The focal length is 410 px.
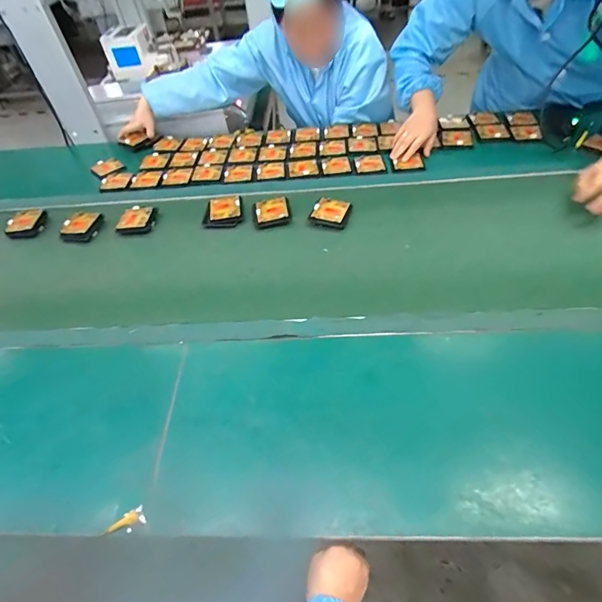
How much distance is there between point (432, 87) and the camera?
103.3 cm

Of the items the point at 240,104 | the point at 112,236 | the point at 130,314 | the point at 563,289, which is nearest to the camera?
the point at 563,289

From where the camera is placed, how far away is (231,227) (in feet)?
3.036

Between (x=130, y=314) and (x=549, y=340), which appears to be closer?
(x=549, y=340)

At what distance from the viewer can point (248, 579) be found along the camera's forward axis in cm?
115.2

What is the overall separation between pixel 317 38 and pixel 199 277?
0.710 m

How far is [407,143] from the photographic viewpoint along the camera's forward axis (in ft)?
3.356

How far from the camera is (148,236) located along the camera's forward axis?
95.6 cm

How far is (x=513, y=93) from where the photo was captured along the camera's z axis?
1.277 meters

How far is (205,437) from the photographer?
0.623 meters

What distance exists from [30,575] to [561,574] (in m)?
1.416

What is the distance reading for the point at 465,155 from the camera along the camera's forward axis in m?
1.036

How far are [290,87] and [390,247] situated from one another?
76.6cm

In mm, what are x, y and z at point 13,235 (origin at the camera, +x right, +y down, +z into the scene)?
(-711, -163, 1012)

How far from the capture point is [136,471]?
60.8 cm

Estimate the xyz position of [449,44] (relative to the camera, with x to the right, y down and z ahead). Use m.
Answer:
(0.381, -0.656, 1.048)

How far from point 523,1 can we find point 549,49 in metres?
0.144

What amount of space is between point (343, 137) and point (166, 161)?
0.508 m

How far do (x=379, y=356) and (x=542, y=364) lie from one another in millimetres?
257

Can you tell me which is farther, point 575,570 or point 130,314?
point 575,570

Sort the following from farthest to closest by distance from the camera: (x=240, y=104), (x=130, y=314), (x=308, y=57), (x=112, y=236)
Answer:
(x=240, y=104) → (x=308, y=57) → (x=112, y=236) → (x=130, y=314)

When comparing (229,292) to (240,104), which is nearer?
(229,292)

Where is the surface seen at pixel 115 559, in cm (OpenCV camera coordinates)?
(-52.5, 73.1, 115.8)
